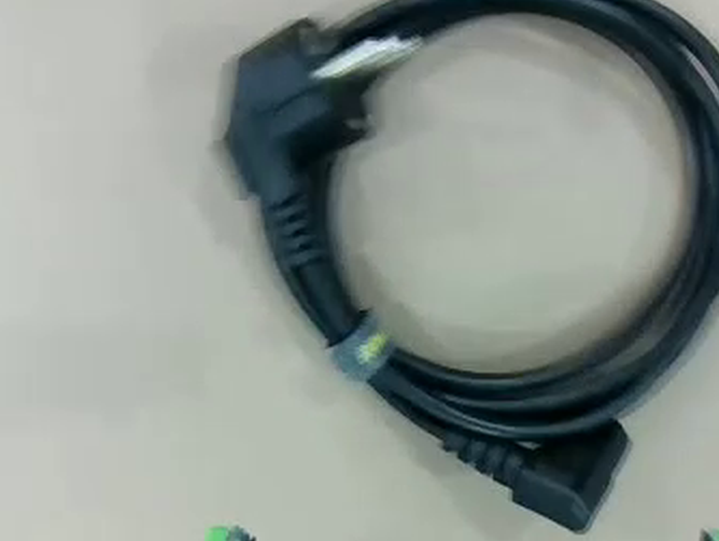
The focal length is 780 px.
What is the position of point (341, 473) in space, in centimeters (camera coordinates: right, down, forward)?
(-0.7, 6.5, 24.7)

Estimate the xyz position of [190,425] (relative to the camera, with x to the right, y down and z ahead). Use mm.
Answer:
(-55, 49, 244)

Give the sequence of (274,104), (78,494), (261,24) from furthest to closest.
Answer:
(78,494) > (261,24) > (274,104)

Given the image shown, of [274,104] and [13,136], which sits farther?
[13,136]

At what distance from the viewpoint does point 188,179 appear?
0.23 m

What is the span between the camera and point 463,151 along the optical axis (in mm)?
232

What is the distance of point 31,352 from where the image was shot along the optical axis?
23.9 cm

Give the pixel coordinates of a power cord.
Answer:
[715, 177]

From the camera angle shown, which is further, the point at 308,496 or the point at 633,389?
the point at 308,496

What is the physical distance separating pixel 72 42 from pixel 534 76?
0.468 ft

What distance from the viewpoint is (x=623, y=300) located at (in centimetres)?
23.9

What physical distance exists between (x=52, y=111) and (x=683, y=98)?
0.19 m

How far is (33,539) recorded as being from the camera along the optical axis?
249mm

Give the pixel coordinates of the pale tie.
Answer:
[362, 350]

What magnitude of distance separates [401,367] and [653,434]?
0.09m

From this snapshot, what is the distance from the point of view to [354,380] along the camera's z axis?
0.723 feet

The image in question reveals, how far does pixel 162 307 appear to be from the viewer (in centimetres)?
23.8

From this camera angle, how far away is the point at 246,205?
0.23m

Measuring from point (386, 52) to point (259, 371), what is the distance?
105 mm
